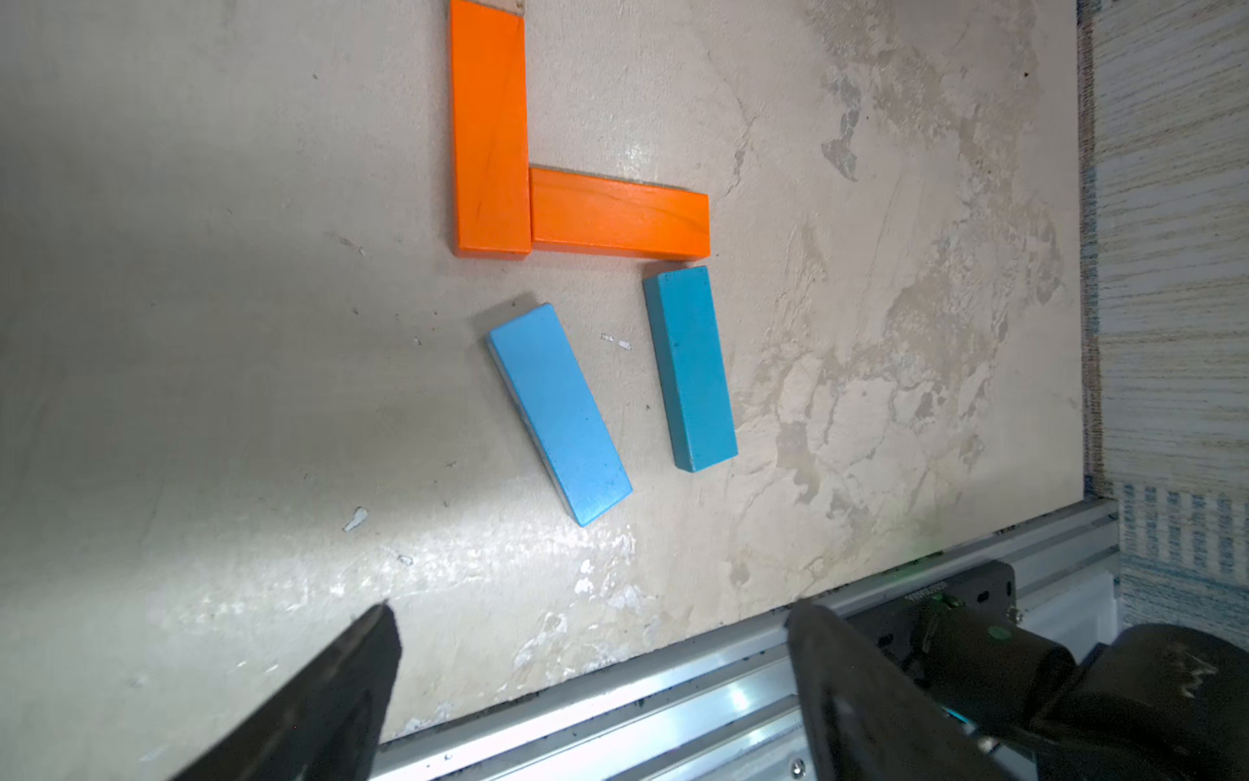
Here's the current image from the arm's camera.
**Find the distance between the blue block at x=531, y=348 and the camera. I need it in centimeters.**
17

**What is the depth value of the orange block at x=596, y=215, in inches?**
7

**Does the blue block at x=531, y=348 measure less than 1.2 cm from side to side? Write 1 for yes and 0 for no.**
0

